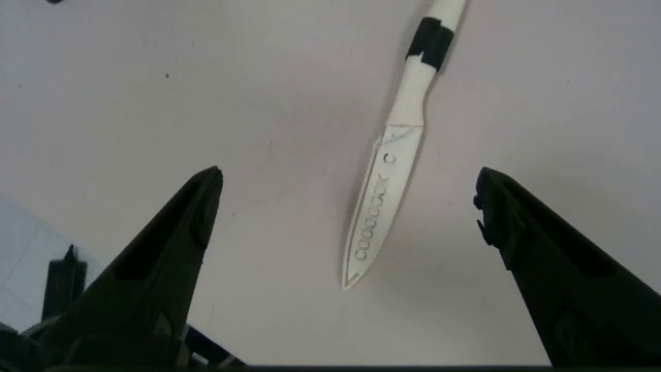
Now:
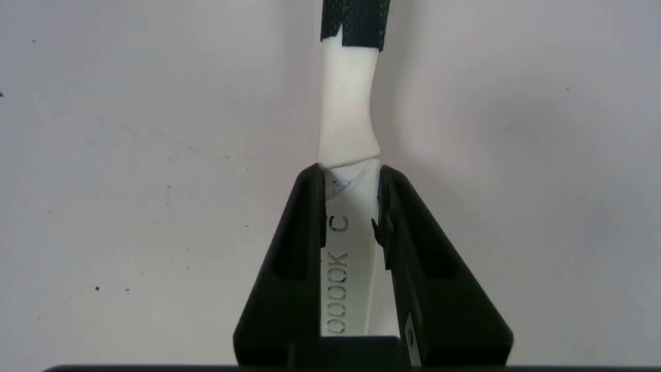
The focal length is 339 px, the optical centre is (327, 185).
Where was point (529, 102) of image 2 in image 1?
[542, 89]
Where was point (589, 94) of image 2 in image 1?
[591, 84]
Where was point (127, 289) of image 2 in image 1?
[230, 218]
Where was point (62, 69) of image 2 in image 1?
[204, 59]
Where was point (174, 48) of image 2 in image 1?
[281, 45]
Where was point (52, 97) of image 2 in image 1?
[194, 77]
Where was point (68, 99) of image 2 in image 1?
[205, 79]
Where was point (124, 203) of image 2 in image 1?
[235, 153]
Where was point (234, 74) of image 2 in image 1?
[322, 64]
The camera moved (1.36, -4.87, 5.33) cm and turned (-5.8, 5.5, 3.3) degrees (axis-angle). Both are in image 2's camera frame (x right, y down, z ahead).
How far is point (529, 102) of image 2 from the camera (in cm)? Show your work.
Match in image 1: (542, 89)
Lens distortion: small
With the camera's turn undone = (542, 89) rotated by (5.8, -5.5, -3.3) degrees = (499, 46)
Disparity in y = 46 − 102 = -56 px
Pixels from centre = 46 − 185 = -139 px
Depth = (focal length × move down − pixels from centre × move ahead) / disparity = (339 × (-4.87) − (-139) × 5.33) / (-56) = (-1650.93 − (-740.87)) / (-56) = -910.06 / (-56) = 16.3 cm
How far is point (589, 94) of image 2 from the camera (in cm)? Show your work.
Match in image 1: (591, 84)
Lens distortion: small
With the camera's turn undone = (591, 84) rotated by (5.8, -5.5, -3.3) degrees = (544, 40)
Disparity in y = 40 − 94 = -54 px
Pixels from centre = 40 − 185 = -145 px
Depth = (focal length × move down − pixels from centre × move ahead) / disparity = (339 × (-4.87) − (-145) × 5.33) / (-54) = (-1650.93 − (-772.85)) / (-54) = -878.08 / (-54) = 16.3 cm
